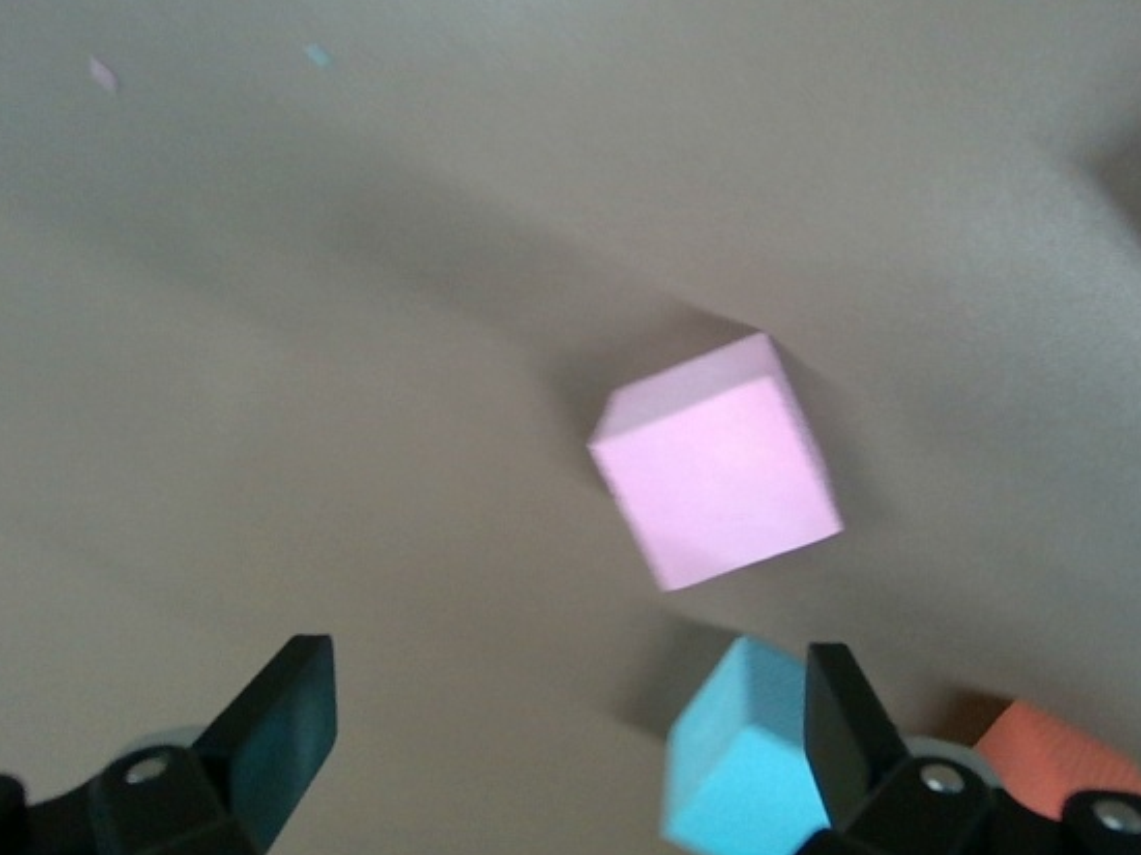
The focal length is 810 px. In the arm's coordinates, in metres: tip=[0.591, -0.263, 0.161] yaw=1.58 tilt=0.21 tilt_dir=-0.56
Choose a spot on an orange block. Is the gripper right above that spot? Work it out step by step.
Orange block: pixel (1044, 760)
Where the gripper would land: (627, 479)
Offset right in the picture ≈ 0.159 m
Offset up in the picture ≈ -0.124 m
Picture right, in the arm's axes = (cos(yaw), sin(yaw)) = (cos(1.58), sin(1.58)) = (-0.009, 1.000)
Picture up, in the arm's axes = (-sin(yaw), cos(yaw)) = (-1.000, -0.009)
Move = offset right × picture right + offset up × picture up = 0.159 × (-0.009, 1.000) + (-0.124) × (-1.000, -0.009) = (0.123, 0.160) m
New position = tip + move = (0.591, -0.263) + (0.123, 0.160) = (0.714, -0.103) m
Distance to move = √(0.123² + 0.160²) = 0.202 m
Lined up (within 0.02 m)? 0.202 ≥ 0.02, so no
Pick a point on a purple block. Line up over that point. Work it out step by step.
Purple block: pixel (705, 452)
Where the gripper would land: (627, 479)
Offset right in the picture ≈ 0.026 m
Offset up in the picture ≈ 0.010 m
Picture right, in the arm's axes = (cos(yaw), sin(yaw)) = (cos(1.58), sin(1.58)) = (-0.009, 1.000)
Picture up, in the arm's axes = (-sin(yaw), cos(yaw)) = (-1.000, -0.009)
Move = offset right × picture right + offset up × picture up = 0.026 × (-0.009, 1.000) + 0.010 × (-1.000, -0.009) = (-0.010, 0.026) m
New position = tip + move = (0.591, -0.263) + (-0.010, 0.026) = (0.581, -0.237) m
Distance to move = √((-0.010)² + 0.026²) = 0.028 m
Already lined up (within 0.02 m)? 0.028 ≥ 0.02, so no
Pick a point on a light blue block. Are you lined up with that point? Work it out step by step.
Light blue block: pixel (742, 791)
Where the gripper would land: (627, 479)
Offset right in the picture ≈ 0.042 m
Offset up in the picture ≈ -0.128 m
Picture right, in the arm's axes = (cos(yaw), sin(yaw)) = (cos(1.58), sin(1.58)) = (-0.009, 1.000)
Picture up, in the arm's axes = (-sin(yaw), cos(yaw)) = (-1.000, -0.009)
Move = offset right × picture right + offset up × picture up = 0.042 × (-0.009, 1.000) + (-0.128) × (-1.000, -0.009) = (0.128, 0.043) m
New position = tip + move = (0.591, -0.263) + (0.128, 0.043) = (0.719, -0.220) m
Distance to move = √(0.128² + 0.043²) = 0.135 m
Lined up (within 0.02 m)? 0.135 ≥ 0.02, so no
